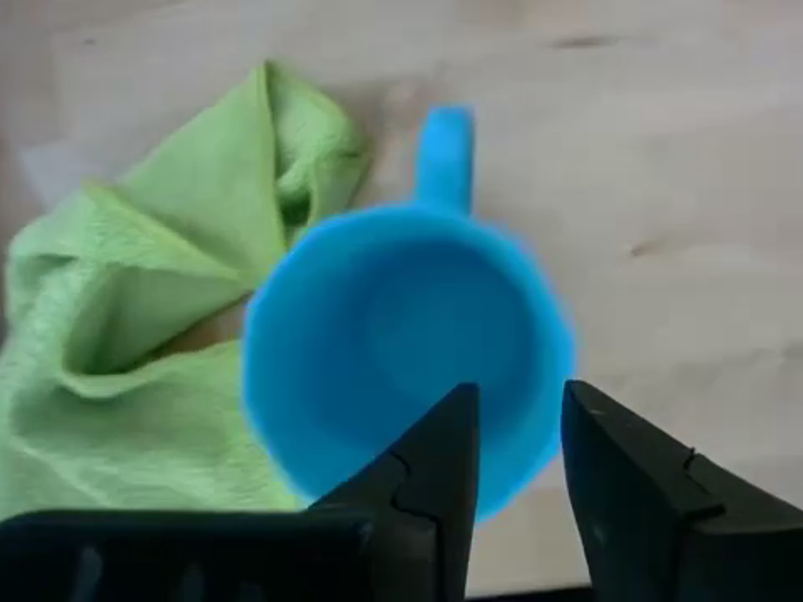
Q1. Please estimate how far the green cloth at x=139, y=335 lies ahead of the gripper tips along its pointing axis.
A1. 0.099 m

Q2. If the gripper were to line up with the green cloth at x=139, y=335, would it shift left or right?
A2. left

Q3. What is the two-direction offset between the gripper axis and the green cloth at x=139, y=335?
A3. 0.137 m left; 0.028 m down

